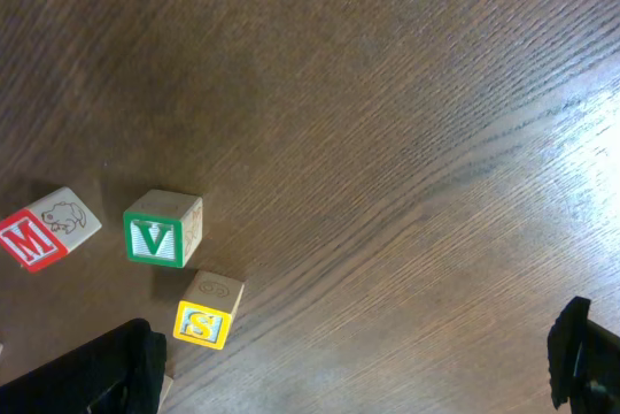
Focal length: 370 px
Query: If the picture were flipped upside down, would the block seen at column 163, row 219 be above the cube seen at column 209, row 304? Format: JSON
Result: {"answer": "no"}
Query: Which thirds line would the cube seen at column 209, row 304 have to cross the centre of the frame to reach: right or left? Format: JSON
Result: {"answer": "right"}
Query: Suppose a robot drags the block seen at column 163, row 219 a little to the left. Relative to the image, is that away from the centre or toward the centre? Format: JSON
Result: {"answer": "away from the centre"}
